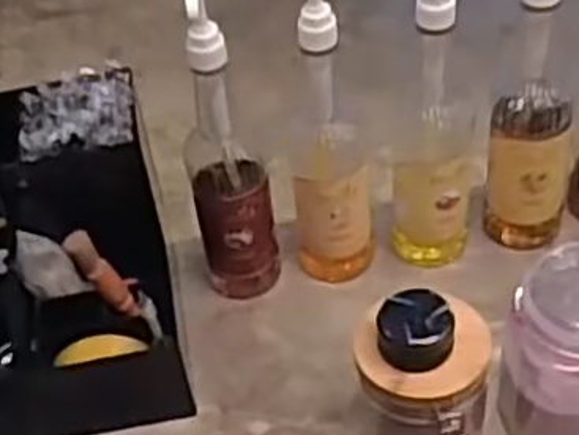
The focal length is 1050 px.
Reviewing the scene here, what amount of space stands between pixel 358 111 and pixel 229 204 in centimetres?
14.0

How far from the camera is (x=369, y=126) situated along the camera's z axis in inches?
36.19

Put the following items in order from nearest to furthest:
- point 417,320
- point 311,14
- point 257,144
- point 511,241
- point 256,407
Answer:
point 417,320 < point 311,14 < point 256,407 < point 511,241 < point 257,144

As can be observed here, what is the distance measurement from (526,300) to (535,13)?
0.798 feet

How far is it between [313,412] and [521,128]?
309mm

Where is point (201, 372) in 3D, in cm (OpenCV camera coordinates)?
(-8.1, 14.2, 94.9)

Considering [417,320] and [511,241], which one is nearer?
[417,320]

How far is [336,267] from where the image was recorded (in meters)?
1.032

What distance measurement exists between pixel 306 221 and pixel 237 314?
0.371ft

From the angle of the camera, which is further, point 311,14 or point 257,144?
point 257,144

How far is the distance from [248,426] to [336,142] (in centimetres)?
25.8

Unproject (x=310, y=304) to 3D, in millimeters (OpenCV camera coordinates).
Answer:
(19, 82, 984)

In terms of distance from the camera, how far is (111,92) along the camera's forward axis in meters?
0.877

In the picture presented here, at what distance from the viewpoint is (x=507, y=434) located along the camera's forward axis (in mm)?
876

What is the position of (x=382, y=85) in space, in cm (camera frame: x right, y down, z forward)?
(8.0, -11.3, 90.9)

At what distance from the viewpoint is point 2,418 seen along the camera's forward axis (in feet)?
2.854

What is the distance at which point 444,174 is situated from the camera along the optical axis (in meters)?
0.930

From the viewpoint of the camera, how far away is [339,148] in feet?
3.009

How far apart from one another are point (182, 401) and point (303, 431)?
0.108 m

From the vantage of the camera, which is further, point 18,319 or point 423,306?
point 18,319

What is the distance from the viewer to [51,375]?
2.878 feet

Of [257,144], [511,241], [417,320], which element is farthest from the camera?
[257,144]

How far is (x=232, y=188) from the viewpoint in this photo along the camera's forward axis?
3.045 feet
